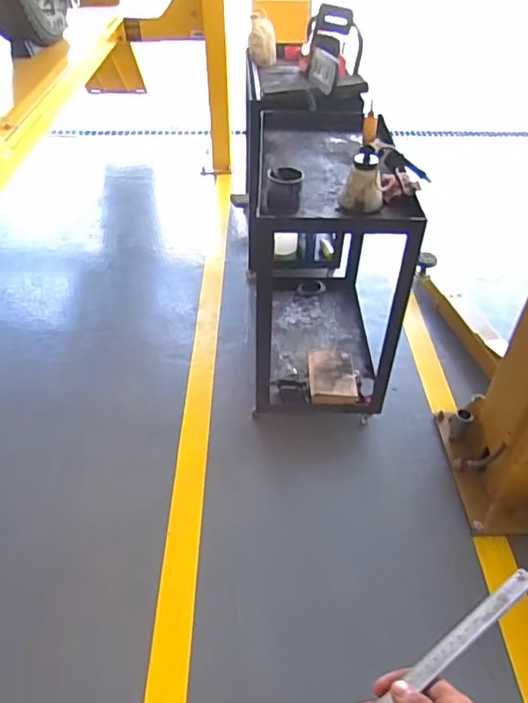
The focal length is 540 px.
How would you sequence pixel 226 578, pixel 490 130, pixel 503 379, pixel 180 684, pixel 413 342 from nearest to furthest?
pixel 180 684
pixel 226 578
pixel 503 379
pixel 490 130
pixel 413 342

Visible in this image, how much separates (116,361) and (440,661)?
2.045 metres

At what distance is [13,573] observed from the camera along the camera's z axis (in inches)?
58.46

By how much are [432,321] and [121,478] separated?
151.8cm

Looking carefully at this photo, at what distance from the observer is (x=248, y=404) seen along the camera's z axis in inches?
81.86

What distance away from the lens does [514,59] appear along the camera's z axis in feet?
5.669

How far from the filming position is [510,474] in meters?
1.615

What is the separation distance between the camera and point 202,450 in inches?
75.08

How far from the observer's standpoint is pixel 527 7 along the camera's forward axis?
5.204ft

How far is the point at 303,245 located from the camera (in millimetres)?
2591

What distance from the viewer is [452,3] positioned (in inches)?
73.11

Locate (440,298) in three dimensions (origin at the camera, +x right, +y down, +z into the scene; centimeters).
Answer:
(80.1, -23.9, 242.6)

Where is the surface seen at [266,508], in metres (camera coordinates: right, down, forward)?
(0.009, 0.497, 1.692)

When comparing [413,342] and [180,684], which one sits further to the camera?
[413,342]

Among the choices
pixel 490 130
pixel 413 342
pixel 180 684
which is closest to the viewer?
pixel 180 684

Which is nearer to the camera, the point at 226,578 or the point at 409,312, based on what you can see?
the point at 226,578

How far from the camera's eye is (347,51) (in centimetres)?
220.0

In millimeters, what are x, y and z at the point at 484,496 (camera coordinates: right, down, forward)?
(697, 458, 1691)

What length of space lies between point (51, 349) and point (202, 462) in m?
0.987

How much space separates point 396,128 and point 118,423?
1778 millimetres

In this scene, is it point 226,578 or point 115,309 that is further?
point 115,309

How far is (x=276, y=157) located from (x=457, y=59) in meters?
0.788

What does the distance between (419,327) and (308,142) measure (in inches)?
40.74
